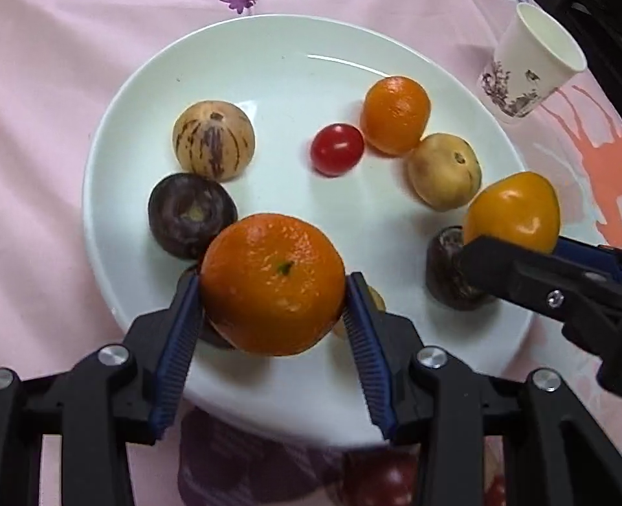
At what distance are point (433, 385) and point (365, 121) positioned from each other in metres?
0.176

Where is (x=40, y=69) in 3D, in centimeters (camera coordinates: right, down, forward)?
(-17.8, -11.4, 19.6)

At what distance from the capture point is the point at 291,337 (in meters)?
0.110

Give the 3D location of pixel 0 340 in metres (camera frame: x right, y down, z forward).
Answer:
(-0.146, 0.051, 0.147)

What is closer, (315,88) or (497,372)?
(497,372)

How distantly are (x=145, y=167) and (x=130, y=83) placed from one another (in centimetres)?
4.7

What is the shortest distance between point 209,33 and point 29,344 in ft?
0.673

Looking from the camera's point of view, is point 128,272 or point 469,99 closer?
point 128,272

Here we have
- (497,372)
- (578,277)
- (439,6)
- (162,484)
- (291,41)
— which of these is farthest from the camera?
(439,6)

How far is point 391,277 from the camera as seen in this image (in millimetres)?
214

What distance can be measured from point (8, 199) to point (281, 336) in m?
0.172

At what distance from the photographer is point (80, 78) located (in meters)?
0.205

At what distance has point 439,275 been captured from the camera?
0.199 meters

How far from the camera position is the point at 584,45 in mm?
847

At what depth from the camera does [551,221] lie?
0.125m

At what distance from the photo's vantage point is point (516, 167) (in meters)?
0.236

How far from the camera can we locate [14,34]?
0.195 metres

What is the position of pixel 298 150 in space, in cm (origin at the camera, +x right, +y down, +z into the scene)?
(-0.7, -6.0, 22.7)

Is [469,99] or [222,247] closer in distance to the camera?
[222,247]

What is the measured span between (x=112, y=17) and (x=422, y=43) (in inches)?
10.12

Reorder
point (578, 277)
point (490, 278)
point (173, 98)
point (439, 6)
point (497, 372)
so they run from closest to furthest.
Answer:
1. point (578, 277)
2. point (490, 278)
3. point (497, 372)
4. point (173, 98)
5. point (439, 6)

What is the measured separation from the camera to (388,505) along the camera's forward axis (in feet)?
0.468

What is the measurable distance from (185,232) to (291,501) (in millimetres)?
136
